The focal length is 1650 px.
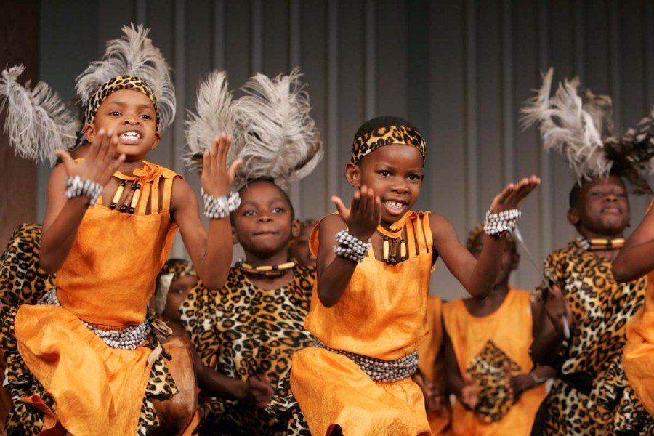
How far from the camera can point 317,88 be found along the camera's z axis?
11961 mm

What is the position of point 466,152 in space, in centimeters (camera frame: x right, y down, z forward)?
(104, -48, 1230)

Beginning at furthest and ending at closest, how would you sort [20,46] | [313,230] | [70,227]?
[20,46] → [313,230] → [70,227]

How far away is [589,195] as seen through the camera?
27.3 feet

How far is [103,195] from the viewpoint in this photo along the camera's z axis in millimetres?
5668

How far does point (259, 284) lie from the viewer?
7.97 meters

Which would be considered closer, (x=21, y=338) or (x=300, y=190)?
(x=21, y=338)

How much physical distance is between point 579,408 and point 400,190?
8.85 ft

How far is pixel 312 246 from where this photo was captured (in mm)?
6201

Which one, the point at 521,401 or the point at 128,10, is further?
the point at 128,10

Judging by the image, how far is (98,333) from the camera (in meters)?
5.62

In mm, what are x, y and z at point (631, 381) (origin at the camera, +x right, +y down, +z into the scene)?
(1100, 589, 5962)

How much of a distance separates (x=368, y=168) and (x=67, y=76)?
17.6ft

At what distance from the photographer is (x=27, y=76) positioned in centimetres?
1056

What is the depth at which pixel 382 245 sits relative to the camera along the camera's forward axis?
19.3 feet

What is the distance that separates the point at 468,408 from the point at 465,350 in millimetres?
488

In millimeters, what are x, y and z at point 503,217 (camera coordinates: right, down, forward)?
(570, -1, 5321)

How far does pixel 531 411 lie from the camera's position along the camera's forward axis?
8.98m

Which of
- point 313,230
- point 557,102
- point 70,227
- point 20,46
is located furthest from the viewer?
point 20,46

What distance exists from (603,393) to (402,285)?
127 cm

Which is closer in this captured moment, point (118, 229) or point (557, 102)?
point (118, 229)

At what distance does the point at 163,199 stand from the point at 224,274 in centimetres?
43

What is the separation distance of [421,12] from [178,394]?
615 cm
